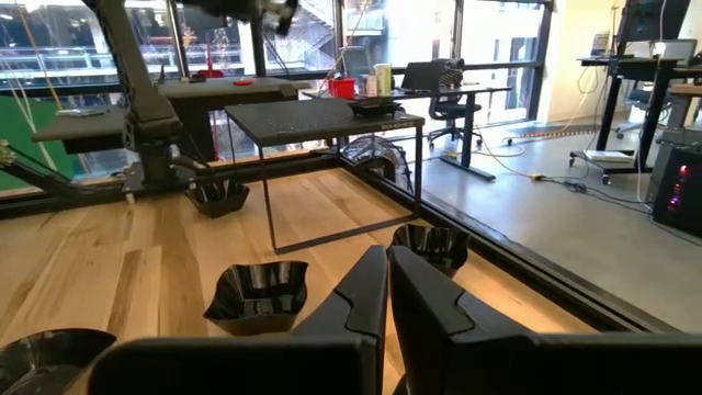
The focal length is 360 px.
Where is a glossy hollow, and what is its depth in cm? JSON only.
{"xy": [259, 297], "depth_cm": 35.6}
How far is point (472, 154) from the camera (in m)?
3.842
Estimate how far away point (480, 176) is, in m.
3.223
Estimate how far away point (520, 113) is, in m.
4.985
